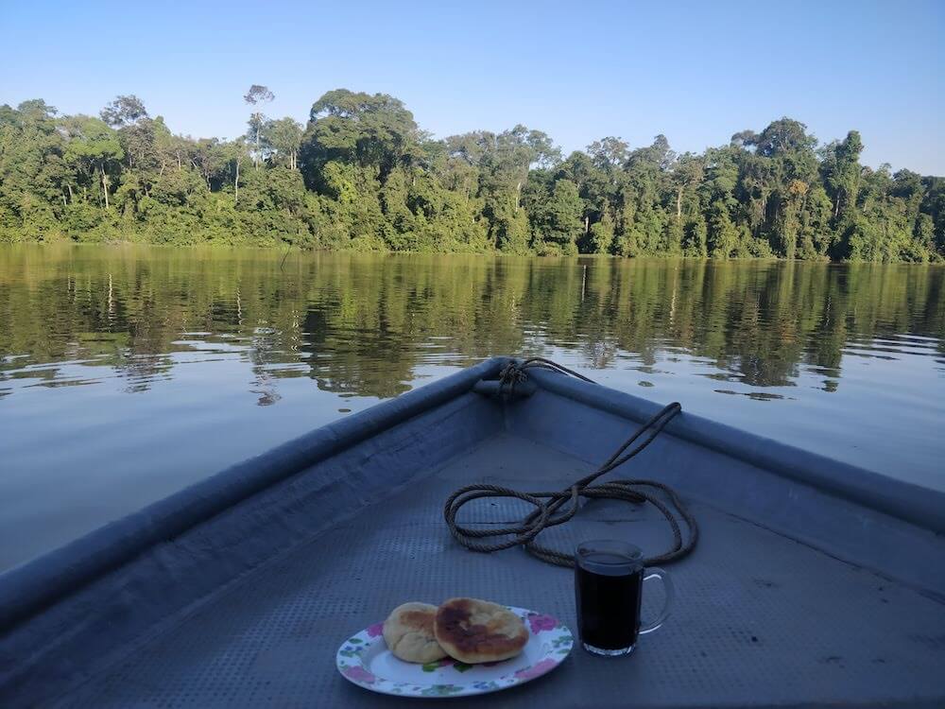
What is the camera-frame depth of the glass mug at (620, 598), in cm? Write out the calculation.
Edge pixels: (613, 541), (613, 657)
Real size across the line of sight ≈ 18.4 cm
Size in pixels = 657 − 541 = 116 px
Focal length ≈ 740 px
Depth = focal length × real size ÷ size in pixels = 740 × 18.4 ÷ 116 = 117.4 cm
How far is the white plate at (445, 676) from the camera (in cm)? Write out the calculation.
Edge pixels: (336, 669), (574, 640)
Real size across the line of sight ≈ 35.2 cm
Size in pixels = √((574 − 336)² + (669 − 640)²) = 240 px
Depth = focal length × real size ÷ size in pixels = 740 × 35.2 ÷ 240 = 108.5 cm
